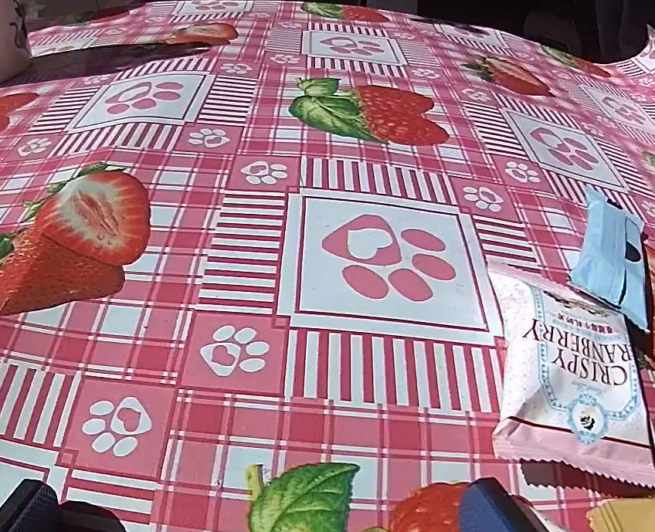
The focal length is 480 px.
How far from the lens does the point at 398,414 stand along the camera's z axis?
4.95 inches

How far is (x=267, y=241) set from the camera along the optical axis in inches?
6.65

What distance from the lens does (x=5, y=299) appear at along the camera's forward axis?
13.5 centimetres

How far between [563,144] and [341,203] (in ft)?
0.57

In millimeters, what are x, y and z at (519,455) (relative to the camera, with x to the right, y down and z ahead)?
(50, 45, 106)

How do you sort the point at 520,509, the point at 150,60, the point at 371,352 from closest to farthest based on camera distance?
the point at 520,509 < the point at 371,352 < the point at 150,60

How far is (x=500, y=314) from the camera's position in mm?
158

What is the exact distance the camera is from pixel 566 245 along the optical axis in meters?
0.19

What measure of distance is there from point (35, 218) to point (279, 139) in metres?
0.12

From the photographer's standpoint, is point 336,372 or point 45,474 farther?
point 336,372

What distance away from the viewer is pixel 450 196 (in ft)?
0.67

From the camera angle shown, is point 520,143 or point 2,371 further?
point 520,143

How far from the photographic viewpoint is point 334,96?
0.27 m

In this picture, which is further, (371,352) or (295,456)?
(371,352)

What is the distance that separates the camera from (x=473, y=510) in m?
0.09

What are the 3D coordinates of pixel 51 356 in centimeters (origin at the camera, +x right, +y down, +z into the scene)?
(-8.3, 2.5, 12.4)

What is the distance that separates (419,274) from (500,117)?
168mm

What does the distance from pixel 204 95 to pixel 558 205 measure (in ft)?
0.64

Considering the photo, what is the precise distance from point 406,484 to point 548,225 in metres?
0.14

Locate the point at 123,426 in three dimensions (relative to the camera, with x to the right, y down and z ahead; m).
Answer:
(-0.054, 0.042, 0.112)

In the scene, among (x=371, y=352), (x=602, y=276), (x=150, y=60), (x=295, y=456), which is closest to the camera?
(x=295, y=456)

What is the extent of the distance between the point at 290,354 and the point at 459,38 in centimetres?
39.5

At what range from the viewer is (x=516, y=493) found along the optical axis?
0.367ft
